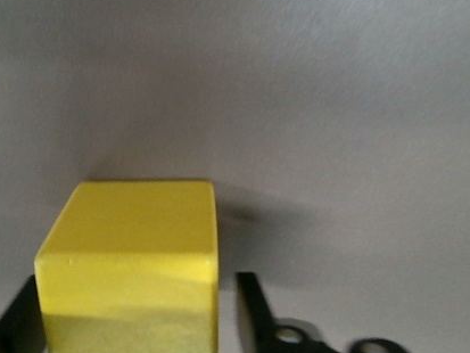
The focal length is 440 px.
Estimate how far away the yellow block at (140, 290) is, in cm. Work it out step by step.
Real size ≈ 4.7 cm
Edges: (39, 290), (216, 290)
Size in pixels = 216 − 39 = 177 px
Distance = focal length × real size ÷ size in pixels = 440 × 4.7 ÷ 177 = 11.7 cm
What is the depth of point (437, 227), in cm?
15.5
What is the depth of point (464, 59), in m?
0.14
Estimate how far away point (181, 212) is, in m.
0.14
